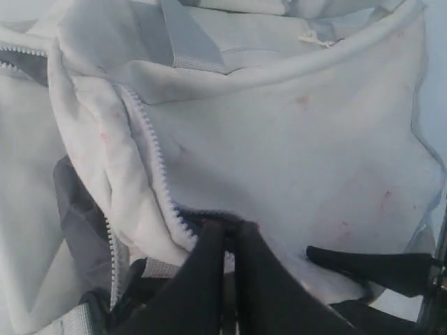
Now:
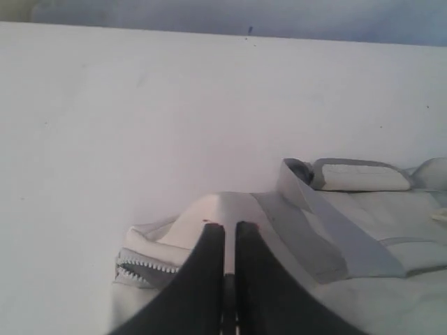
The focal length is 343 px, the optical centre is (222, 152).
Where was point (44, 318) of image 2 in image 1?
out of view
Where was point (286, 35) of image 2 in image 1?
out of view
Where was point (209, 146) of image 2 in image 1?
out of view
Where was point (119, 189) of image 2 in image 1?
out of view
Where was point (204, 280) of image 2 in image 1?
on the gripper
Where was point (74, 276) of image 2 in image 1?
out of view
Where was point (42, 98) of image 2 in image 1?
out of view
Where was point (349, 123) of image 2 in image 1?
out of view
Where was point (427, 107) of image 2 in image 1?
out of view
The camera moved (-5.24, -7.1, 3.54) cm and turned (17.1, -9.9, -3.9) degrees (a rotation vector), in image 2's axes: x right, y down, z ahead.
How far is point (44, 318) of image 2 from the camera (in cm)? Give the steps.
In image 1: out of view, so can't triangulate
Depth by eye ≈ 26.5 cm
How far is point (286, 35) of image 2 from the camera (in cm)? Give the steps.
In image 1: out of view, so can't triangulate
Depth by eye ≈ 51.8 cm
